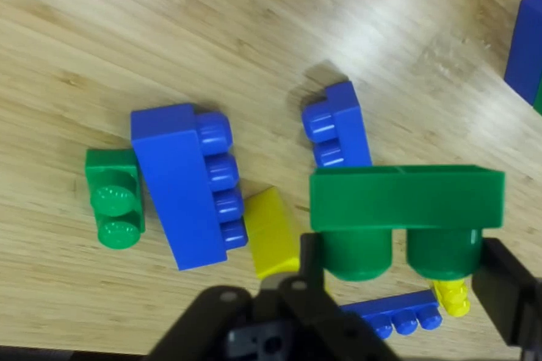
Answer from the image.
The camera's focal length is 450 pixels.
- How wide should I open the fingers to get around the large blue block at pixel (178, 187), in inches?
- About 2.3 in across.
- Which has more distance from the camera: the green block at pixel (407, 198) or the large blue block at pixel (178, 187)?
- The large blue block.
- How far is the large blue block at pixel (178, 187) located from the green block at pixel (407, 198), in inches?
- 7.6 in
